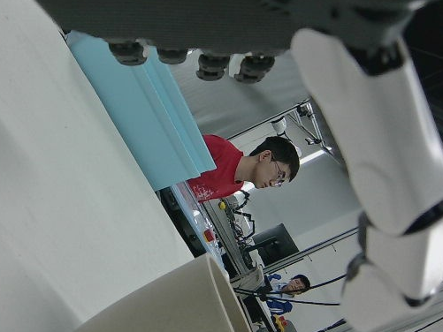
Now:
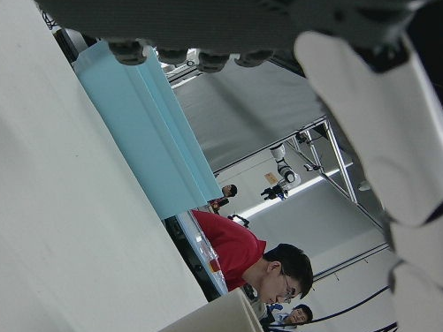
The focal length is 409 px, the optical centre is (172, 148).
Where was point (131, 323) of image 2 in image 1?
[116, 287]
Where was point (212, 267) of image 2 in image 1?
[206, 237]
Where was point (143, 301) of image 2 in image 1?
[130, 267]
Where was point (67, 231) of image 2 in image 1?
[52, 200]
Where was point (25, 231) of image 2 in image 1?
[7, 199]
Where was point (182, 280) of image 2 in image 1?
[173, 249]
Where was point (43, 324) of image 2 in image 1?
[24, 285]
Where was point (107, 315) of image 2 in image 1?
[91, 279]
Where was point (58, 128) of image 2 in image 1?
[47, 100]
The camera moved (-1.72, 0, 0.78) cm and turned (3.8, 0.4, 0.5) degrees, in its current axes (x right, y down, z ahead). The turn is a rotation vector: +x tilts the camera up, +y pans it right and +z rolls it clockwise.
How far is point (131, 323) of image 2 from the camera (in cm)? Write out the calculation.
Same point in image 1: (116, 287)
Lens distortion: small
Without the rotation = (116, 287) rotated by (-3.8, -0.4, -0.5) degrees = (113, 319)
Parallax in x = 113 − 131 = -18 px
Pixels from centre = 113 − 172 = -59 px
Depth = (focal length × move right − pixels from centre × move ahead) ÷ parallax = (409 × (-1.72) − (-59) × 0.78) ÷ (-18) = (-703.48 − (-46.02)) ÷ (-18) = -657.46 ÷ (-18) = 36.5 cm
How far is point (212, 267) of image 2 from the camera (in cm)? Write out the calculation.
Same point in image 1: (206, 237)
Lens distortion: small
Without the rotation = (206, 237) rotated by (-3.8, -0.4, -0.5) degrees = (205, 266)
Parallax in x = 205 − 212 = -7 px, too small to triangulate
Estimated depth ≈ 96.7 cm
